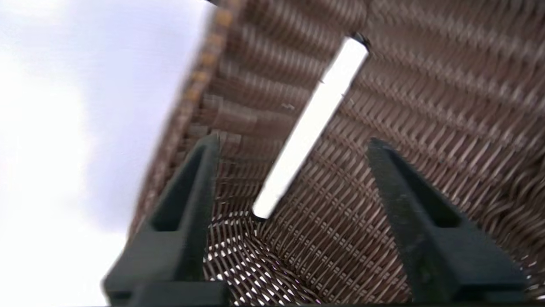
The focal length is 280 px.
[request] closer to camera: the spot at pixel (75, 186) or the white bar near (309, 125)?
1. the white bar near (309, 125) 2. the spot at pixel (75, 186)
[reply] 2
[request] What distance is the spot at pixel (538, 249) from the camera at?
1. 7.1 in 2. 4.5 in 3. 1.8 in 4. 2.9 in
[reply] 2
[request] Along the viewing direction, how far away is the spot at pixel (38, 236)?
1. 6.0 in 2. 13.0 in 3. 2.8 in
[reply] 1
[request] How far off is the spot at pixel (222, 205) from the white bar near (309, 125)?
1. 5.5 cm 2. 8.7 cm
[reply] 2
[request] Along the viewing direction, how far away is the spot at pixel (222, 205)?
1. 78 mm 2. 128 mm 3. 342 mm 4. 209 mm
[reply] 4
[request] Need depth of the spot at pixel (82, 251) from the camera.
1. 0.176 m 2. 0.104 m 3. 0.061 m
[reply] 1
